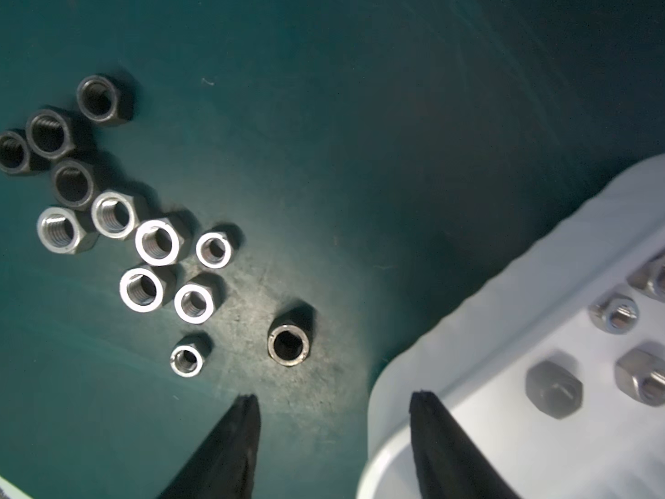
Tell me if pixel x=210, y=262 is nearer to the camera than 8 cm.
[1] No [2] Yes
[1] No
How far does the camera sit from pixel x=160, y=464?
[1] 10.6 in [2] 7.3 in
[2] 7.3 in
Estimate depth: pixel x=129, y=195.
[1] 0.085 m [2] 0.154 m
[2] 0.154 m
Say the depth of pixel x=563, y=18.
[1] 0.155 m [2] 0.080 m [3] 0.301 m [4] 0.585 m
[1] 0.155 m
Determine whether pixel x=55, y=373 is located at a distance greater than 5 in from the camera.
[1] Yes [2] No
[1] Yes
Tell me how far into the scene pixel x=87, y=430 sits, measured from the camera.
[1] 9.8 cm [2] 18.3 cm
[2] 18.3 cm
